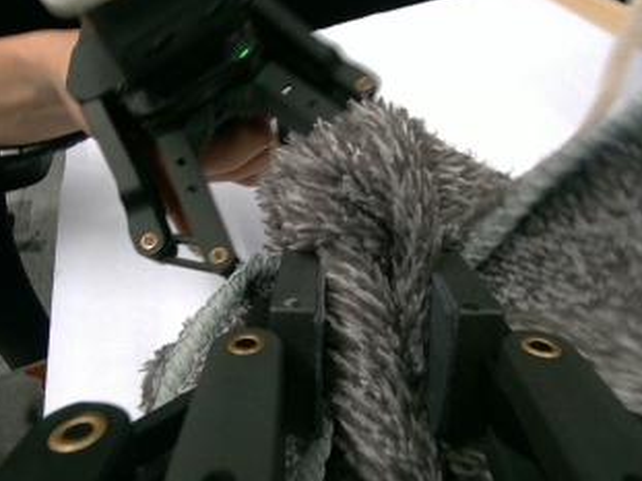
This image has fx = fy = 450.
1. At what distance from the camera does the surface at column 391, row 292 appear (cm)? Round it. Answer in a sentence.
The camera sees the surface at column 391, row 292 at a depth of 8 centimeters.
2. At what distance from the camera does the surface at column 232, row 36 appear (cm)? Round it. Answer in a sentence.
The camera sees the surface at column 232, row 36 at a depth of 15 centimeters.
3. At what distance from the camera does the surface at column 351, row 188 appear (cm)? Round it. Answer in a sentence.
The camera sees the surface at column 351, row 188 at a depth of 9 centimeters.
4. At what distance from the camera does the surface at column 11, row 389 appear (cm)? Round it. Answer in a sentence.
The camera sees the surface at column 11, row 389 at a depth of 33 centimeters.
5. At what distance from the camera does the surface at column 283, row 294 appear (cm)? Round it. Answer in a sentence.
The camera sees the surface at column 283, row 294 at a depth of 8 centimeters.
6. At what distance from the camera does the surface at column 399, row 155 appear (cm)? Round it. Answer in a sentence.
The camera sees the surface at column 399, row 155 at a depth of 9 centimeters.
